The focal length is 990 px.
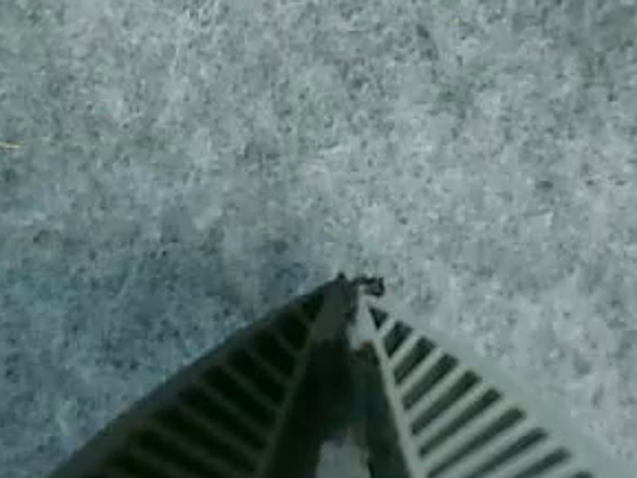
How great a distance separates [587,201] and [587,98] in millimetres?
14

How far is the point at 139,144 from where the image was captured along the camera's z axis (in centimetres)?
14.3

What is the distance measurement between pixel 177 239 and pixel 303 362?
3.6 cm

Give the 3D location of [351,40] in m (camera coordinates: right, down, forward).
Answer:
(0.005, -0.028, 0.137)

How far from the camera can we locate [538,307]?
0.131 m

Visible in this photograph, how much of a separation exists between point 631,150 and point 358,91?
0.124ft

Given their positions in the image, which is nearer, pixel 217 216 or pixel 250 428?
pixel 250 428

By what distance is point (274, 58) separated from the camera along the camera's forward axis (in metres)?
0.139

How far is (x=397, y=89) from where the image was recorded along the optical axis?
0.445 feet

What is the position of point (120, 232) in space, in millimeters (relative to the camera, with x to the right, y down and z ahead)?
(-28, -1, 143)

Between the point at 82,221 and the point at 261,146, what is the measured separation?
0.028 metres

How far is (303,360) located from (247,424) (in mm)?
12

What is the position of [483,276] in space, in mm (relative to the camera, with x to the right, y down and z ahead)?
(22, 5, 133)

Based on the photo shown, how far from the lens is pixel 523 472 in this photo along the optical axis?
9.0cm

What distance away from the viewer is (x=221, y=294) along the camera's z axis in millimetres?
140

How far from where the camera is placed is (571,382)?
0.428ft

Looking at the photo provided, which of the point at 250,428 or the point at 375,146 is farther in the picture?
the point at 375,146

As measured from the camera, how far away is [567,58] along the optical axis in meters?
0.131

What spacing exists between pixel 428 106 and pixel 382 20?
0.014 m

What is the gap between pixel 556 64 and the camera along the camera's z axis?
13.2cm
